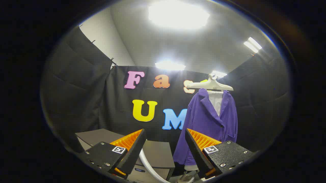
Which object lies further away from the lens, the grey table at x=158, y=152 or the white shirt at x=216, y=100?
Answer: the white shirt
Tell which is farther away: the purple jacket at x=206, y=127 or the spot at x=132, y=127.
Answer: the spot at x=132, y=127
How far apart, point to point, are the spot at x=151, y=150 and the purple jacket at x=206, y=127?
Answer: 33.3 cm
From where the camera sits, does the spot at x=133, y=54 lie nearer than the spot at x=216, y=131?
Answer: no
